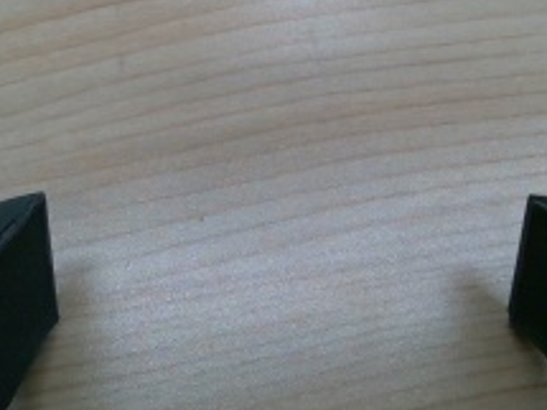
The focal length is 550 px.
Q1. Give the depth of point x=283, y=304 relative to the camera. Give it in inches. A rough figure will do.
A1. Around 4in.

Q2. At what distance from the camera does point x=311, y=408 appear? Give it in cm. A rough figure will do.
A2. Around 9cm.

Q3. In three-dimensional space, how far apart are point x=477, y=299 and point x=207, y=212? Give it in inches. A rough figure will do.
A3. Around 2in.

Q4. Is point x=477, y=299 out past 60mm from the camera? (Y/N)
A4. Y.

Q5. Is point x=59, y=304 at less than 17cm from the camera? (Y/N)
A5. Y.

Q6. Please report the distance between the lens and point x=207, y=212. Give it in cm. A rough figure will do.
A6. Around 11cm.

